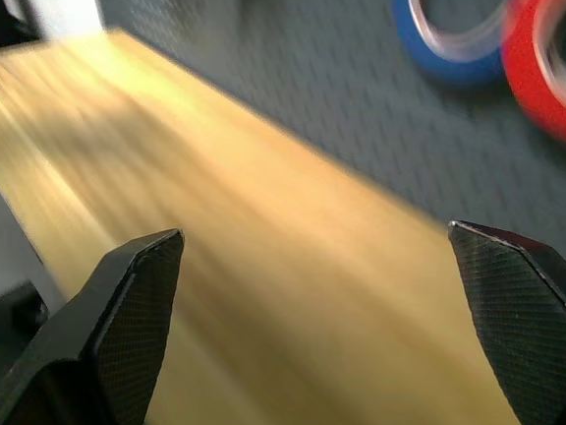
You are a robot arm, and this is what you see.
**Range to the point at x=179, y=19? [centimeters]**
Approx. 54.4 centimeters

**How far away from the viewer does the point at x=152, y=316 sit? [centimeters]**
Approx. 8.0 centimeters

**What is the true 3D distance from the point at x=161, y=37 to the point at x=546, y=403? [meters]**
Approx. 0.656 meters

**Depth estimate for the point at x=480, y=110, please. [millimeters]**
Approx. 308 millimeters

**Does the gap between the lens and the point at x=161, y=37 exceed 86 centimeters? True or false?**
False

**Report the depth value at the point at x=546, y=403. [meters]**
Approx. 0.067 meters

